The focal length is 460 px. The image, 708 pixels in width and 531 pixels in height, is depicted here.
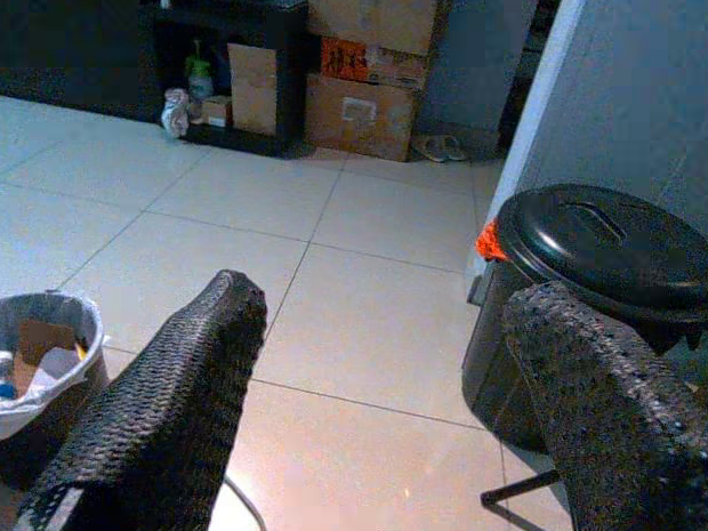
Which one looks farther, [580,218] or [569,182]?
[569,182]

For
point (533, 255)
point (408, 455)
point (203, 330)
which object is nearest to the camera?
point (203, 330)

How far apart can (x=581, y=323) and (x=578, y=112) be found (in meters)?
0.919

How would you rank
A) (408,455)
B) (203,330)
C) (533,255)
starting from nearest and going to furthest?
(203,330) → (533,255) → (408,455)

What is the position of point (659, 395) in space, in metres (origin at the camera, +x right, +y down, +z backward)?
(0.042, 0.018, -0.062)

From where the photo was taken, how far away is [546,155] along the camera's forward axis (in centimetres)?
91.2

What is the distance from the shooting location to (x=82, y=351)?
768 millimetres

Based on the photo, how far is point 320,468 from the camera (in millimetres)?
815

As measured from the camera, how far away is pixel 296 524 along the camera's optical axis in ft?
2.433

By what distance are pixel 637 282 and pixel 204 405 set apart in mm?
702

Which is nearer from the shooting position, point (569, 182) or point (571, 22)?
point (571, 22)

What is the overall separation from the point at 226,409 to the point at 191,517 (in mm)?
16

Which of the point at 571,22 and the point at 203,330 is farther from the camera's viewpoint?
the point at 571,22

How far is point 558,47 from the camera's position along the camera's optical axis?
83.3 centimetres

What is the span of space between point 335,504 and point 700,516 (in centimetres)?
81.3

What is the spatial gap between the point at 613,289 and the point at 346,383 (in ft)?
1.761

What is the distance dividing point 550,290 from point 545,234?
667 mm

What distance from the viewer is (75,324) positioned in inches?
30.08

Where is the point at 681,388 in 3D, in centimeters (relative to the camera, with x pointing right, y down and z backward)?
(4.6, 1.7, -6.4)

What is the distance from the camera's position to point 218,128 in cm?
162.9

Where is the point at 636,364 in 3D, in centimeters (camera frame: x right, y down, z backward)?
(4.2, 1.5, -6.7)

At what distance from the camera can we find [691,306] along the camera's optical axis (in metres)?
0.630

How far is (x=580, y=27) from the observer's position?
2.583 feet
